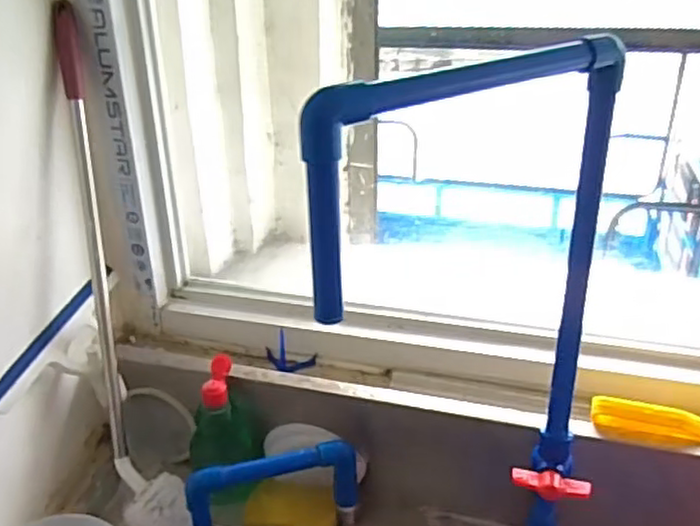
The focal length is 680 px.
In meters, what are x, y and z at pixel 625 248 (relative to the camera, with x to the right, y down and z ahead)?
(0.931, -0.050, 2.393)

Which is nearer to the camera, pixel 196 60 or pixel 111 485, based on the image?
pixel 111 485

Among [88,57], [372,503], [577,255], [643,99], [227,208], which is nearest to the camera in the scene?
[577,255]

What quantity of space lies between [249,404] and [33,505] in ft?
0.845

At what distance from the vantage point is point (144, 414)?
81.6cm

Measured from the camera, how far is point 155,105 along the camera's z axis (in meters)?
0.764

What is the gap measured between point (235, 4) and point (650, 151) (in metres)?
1.919

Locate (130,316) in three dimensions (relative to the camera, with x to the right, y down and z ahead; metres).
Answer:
(-0.284, 0.069, 0.862)

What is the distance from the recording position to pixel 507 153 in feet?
8.215

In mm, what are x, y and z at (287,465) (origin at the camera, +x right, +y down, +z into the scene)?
(-65, 208, 697)

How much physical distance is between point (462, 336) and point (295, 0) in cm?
53.4

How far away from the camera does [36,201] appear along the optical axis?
0.689m

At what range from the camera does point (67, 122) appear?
0.719 m

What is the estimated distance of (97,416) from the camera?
0.817m

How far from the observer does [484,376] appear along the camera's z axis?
771 mm

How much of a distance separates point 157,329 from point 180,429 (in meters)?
0.131

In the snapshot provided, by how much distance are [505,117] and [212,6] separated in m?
1.733

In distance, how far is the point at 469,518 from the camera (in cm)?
76.3

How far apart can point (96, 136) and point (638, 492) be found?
0.693 meters

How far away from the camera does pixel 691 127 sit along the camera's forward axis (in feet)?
7.456

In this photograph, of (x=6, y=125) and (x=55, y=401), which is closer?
(x=6, y=125)

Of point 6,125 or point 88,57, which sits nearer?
point 6,125

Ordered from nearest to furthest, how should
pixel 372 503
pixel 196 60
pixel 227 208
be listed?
pixel 372 503 → pixel 196 60 → pixel 227 208
